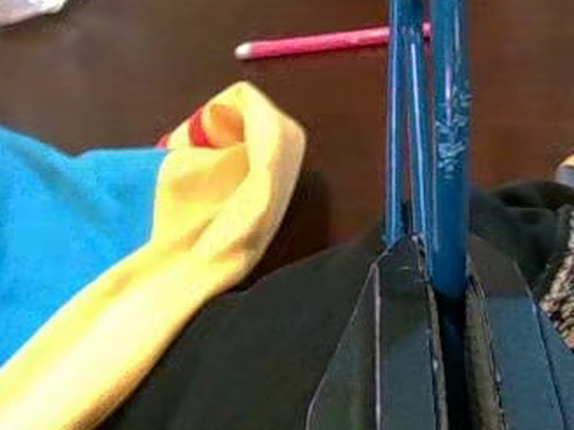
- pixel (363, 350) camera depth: 7.8 cm
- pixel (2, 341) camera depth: 27.4 cm
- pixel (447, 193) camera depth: 8.2 cm
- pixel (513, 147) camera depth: 34.3 cm
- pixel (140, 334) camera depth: 24.0 cm
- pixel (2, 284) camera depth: 29.0 cm
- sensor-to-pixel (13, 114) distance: 51.0 cm
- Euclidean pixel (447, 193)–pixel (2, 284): 24.5 cm
